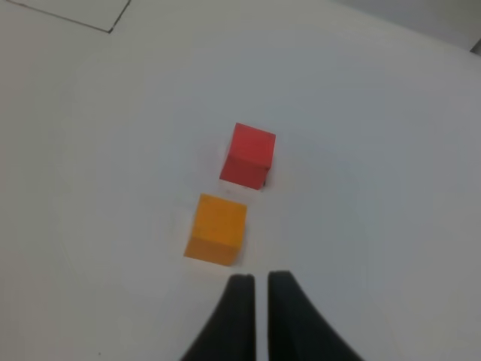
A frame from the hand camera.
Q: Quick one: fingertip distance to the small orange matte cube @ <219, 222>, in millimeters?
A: Approx. 237 mm.
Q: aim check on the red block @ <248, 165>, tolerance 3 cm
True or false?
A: False.
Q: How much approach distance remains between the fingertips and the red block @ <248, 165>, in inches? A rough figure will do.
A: Approx. 11 in.
